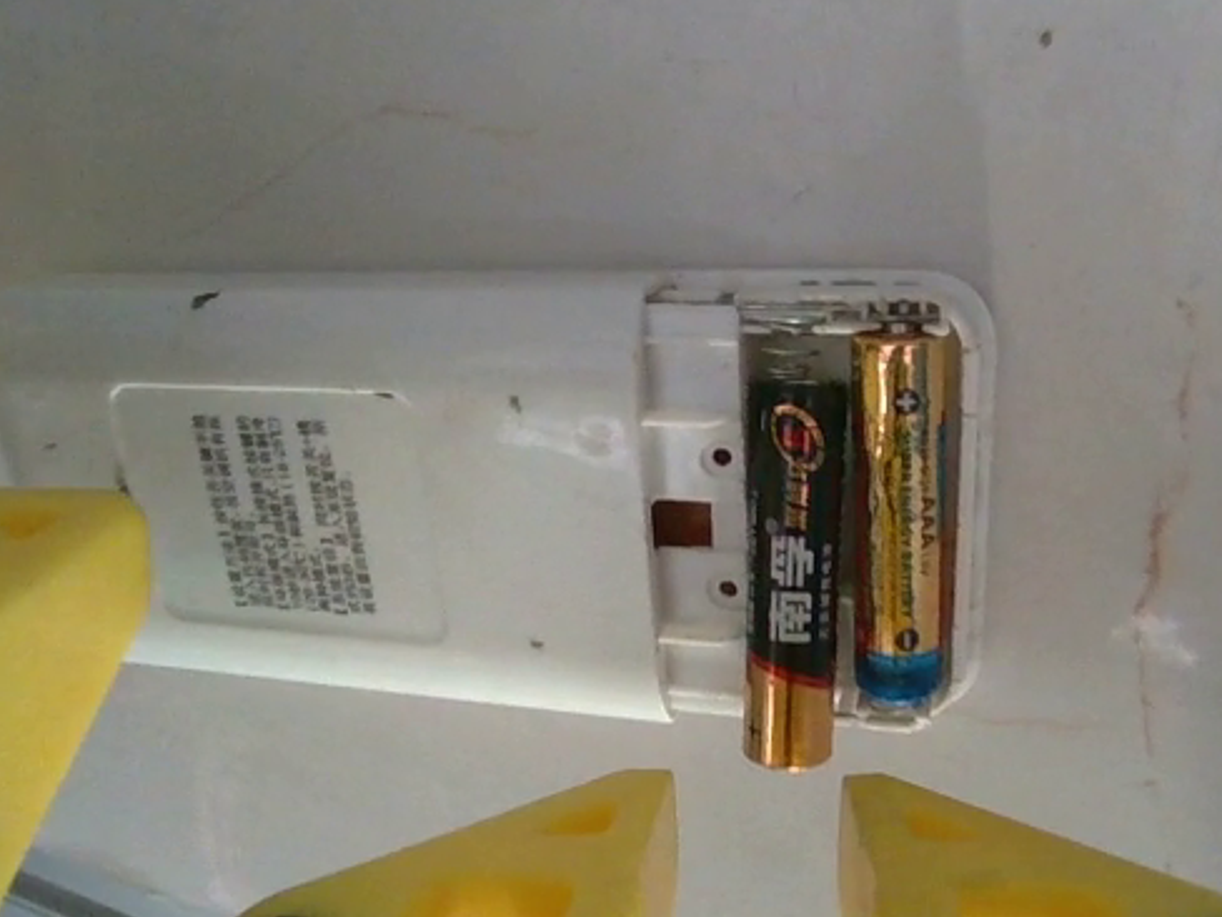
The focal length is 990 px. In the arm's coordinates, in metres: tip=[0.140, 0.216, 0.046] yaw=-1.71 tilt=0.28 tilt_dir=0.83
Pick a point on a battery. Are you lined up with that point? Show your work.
Battery: pixel (792, 404)
Where the gripper would land: (795, 722)
Gap right in the image ~ -0.001 m
Gap up in the image ~ 0.036 m
Image right, in the arm's axes = (cos(yaw), sin(yaw)) = (cos(-1.71), sin(-1.71)) = (-0.139, -0.990)
Image up, in the arm's axes = (-sin(yaw), cos(yaw)) = (0.990, -0.139)
Move = gap right * image right + gap up * image up = -0.001 * (-0.139, -0.990) + 0.036 * (0.990, -0.139) = (0.036, -0.004) m
New position = tip + move = (0.140, 0.216) + (0.036, -0.004) = (0.176, 0.212) m
Distance to move = sqrt(0.036**2 + (-0.004)**2) = 0.036 m
Lined up (within 0.02 m)? 0.036 >= 0.02, so no
